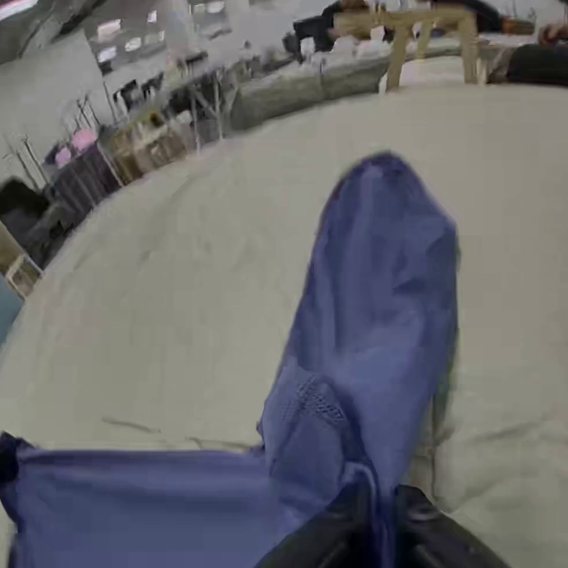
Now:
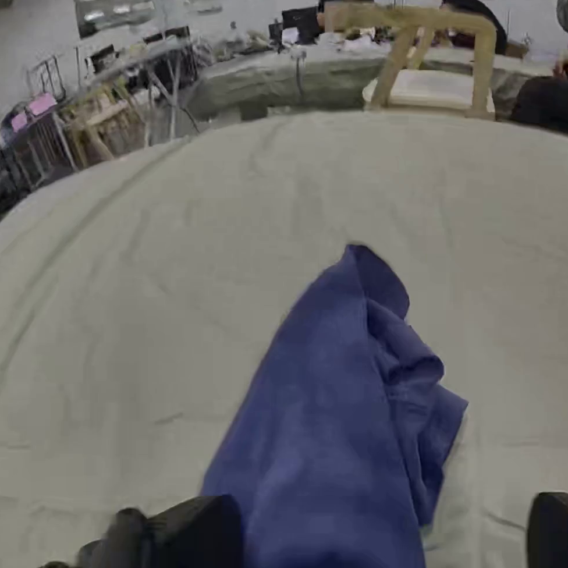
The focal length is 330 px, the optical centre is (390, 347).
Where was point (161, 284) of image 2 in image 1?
[267, 187]
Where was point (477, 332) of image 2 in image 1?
[432, 170]
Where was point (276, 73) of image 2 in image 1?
[303, 82]
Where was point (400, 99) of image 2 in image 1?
[408, 85]
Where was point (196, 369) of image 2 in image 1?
[295, 205]
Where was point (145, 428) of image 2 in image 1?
[268, 228]
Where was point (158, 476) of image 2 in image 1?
[275, 239]
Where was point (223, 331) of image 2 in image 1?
[307, 192]
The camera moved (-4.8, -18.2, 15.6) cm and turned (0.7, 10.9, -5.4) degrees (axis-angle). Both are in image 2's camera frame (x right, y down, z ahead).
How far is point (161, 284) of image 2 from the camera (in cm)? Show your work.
Same point in image 1: (267, 187)
Lens distortion: too large to triangulate
Estimated depth ≈ 20.1 cm
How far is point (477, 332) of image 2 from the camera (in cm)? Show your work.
Same point in image 1: (432, 170)
Lens distortion: too large to triangulate
Estimated depth ≈ 18.2 cm
